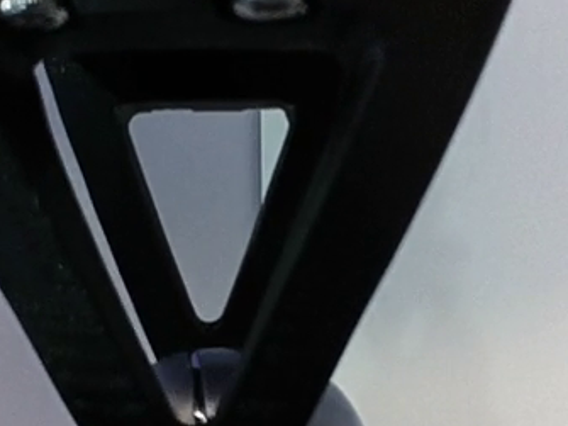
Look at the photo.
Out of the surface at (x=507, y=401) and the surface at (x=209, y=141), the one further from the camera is the surface at (x=209, y=141).
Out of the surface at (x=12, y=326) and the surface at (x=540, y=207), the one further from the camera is the surface at (x=12, y=326).
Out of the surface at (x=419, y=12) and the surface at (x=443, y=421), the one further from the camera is the surface at (x=443, y=421).
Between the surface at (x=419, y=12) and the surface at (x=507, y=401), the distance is 0.398m.
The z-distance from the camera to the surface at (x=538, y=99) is 0.398m.
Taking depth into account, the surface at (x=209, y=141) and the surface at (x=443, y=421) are 0.389m apart.
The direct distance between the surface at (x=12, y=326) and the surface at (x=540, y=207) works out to 0.439m.
